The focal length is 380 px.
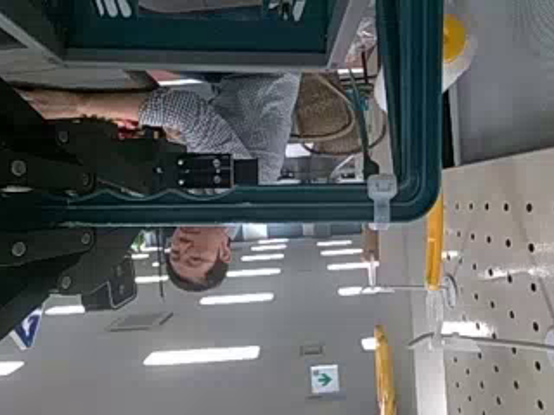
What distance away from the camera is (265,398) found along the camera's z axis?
2.948 metres

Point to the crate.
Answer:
[409,121]

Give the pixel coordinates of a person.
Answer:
(225,121)

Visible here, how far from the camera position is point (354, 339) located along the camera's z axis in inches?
123.12

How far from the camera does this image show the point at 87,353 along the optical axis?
11.273ft

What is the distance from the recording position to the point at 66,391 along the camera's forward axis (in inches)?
128.14

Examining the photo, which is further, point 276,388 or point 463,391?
point 276,388

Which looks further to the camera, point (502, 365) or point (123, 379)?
point (123, 379)

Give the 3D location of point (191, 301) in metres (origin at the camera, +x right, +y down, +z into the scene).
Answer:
(-0.808, 0.899, 3.613)

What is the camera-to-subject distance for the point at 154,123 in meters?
0.924

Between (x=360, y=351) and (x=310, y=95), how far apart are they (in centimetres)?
228.7

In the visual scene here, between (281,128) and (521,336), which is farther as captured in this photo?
(281,128)

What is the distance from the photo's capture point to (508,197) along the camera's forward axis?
0.285 m

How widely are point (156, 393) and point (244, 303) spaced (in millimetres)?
1019

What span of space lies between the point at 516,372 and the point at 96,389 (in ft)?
12.061

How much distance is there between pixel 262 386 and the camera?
301.4cm

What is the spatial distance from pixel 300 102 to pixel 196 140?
80.8 cm

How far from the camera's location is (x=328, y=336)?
3.182 metres

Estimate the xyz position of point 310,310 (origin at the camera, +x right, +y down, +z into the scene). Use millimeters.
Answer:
(307, 930, 3362)
